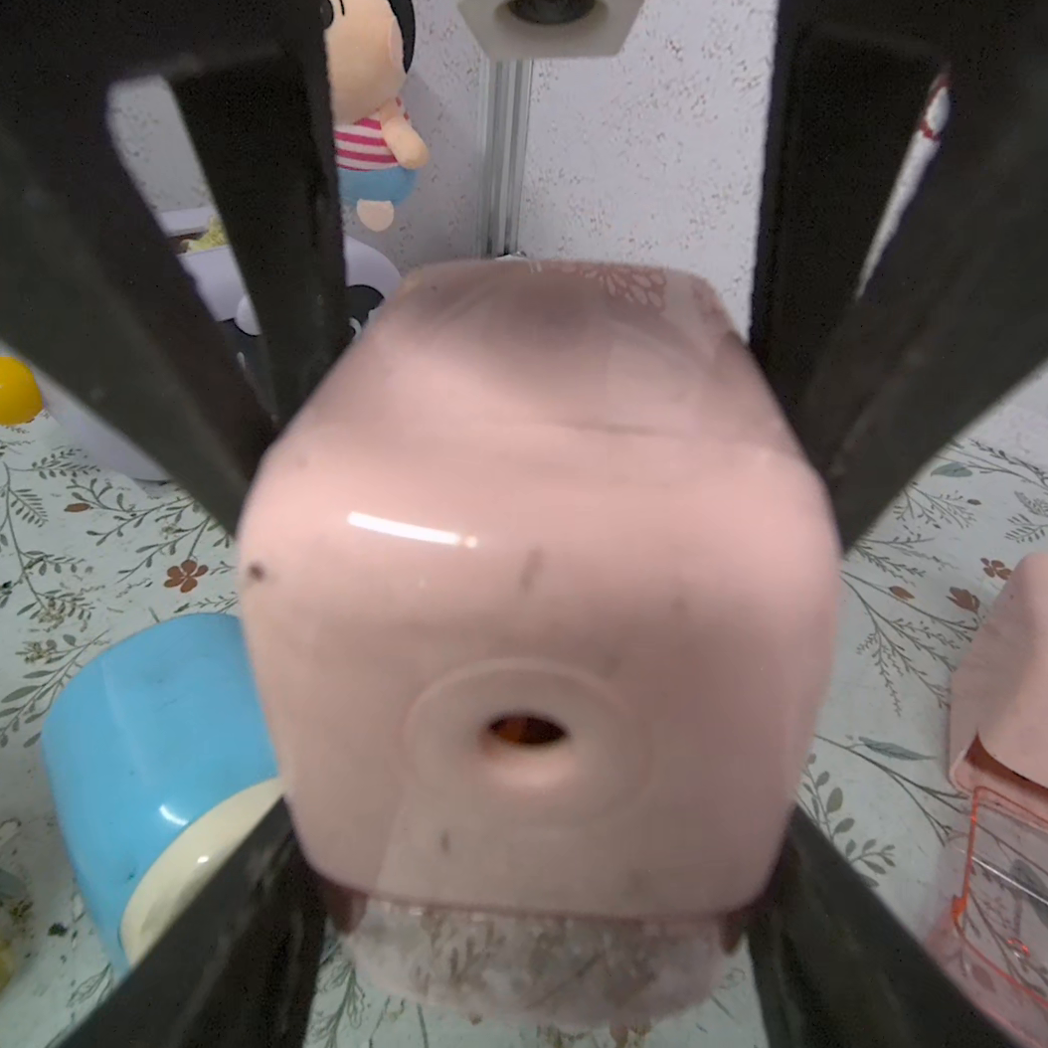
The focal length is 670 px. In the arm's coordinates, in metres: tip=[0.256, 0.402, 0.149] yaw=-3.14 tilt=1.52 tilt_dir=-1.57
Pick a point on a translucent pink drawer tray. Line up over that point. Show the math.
Translucent pink drawer tray: pixel (415, 951)
Where the gripper would land: (539, 830)
Error right in the image ≈ -0.014 m
Error up in the image ≈ -0.018 m
Image right, in the arm's axes = (cos(yaw), sin(yaw)) = (cos(-3.14), sin(-3.14)) = (-1.000, -0.002)
Image up, in the arm's axes = (-sin(yaw), cos(yaw)) = (0.002, -1.000)
Move = error right × image right + error up × image up = -0.014 × (-1.000, -0.002) + (-0.018) × (0.002, -1.000) = (0.014, 0.018) m
Target = tip + move = (0.256, 0.402) + (0.014, 0.018) = (0.270, 0.420) m
Distance to move = √(0.014² + 0.018²) = 0.023 m
Lined up before the move (within 0.02 m)? 0.023 ≥ 0.02, so no
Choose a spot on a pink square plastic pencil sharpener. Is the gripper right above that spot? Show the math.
Pink square plastic pencil sharpener: pixel (538, 586)
Where the gripper would land: (539, 830)
Error right in the image ≈ -0.002 m
Error up in the image ≈ -0.019 m, ignoring height (the point only appears above the landing spot because of the viewpoint)
Image right, in the arm's axes = (cos(yaw), sin(yaw)) = (cos(-3.14), sin(-3.14)) = (-1.000, -0.002)
Image up, in the arm's axes = (-sin(yaw), cos(yaw)) = (0.002, -1.000)
Move = error right × image right + error up × image up = -0.002 × (-1.000, -0.002) + (-0.019) × (0.002, -1.000) = (0.002, 0.019) m
Target = tip + move = (0.256, 0.402) + (0.002, 0.019) = (0.258, 0.421) m
Distance to move = √(0.002² + 0.019²) = 0.019 m
Lined up (within 0.02 m)? 0.019 < 0.02, so yes
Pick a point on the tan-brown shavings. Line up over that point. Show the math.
Tan-brown shavings: pixel (551, 970)
Where the gripper would land: (539, 830)
Error right in the image ≈ 0.002 m
Error up in the image ≈ -0.019 m
Image right, in the arm's axes = (cos(yaw), sin(yaw)) = (cos(-3.14), sin(-3.14)) = (-1.000, -0.002)
Image up, in the arm's axes = (-sin(yaw), cos(yaw)) = (0.002, -1.000)
Move = error right × image right + error up × image up = 0.002 × (-1.000, -0.002) + (-0.019) × (0.002, -1.000) = (-0.002, 0.019) m
Target = tip + move = (0.256, 0.402) + (-0.002, 0.019) = (0.254, 0.421) m
Distance to move = √((-0.002)² + 0.019²) = 0.019 m
Lined up before the move (within 0.02 m)? 0.019 < 0.02, so yes
